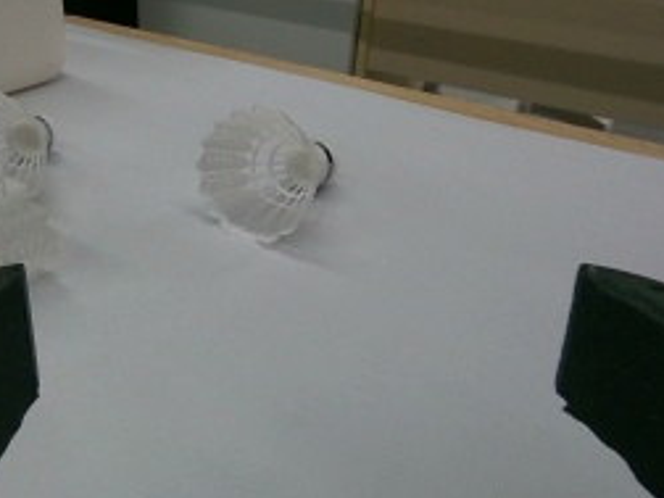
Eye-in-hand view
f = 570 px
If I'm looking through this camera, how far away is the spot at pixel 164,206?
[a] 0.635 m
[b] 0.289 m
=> [b] 0.289 m
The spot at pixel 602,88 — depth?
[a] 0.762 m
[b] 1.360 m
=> [b] 1.360 m
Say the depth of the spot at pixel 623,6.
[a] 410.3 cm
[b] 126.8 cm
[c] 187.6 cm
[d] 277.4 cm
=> [b] 126.8 cm
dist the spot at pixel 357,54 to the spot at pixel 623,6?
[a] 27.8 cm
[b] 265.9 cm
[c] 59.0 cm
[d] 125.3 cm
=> [c] 59.0 cm
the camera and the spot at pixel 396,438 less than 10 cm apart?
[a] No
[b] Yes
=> [a] No
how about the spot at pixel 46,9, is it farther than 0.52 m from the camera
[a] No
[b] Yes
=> [a] No
